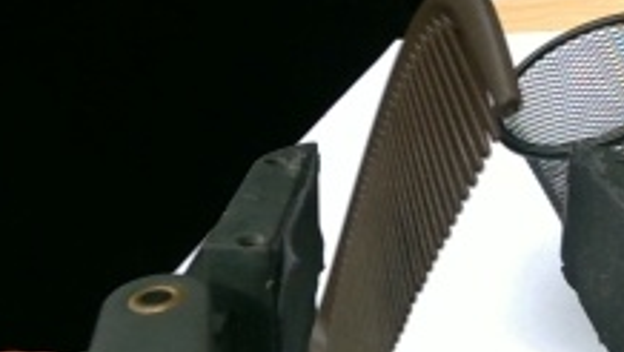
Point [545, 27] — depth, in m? 0.522 m
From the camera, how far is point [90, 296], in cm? 131.2 cm
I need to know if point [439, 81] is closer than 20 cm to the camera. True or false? true
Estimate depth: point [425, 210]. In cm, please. 10.4 cm
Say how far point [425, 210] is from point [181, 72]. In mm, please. 1277 mm
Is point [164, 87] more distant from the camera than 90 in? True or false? false
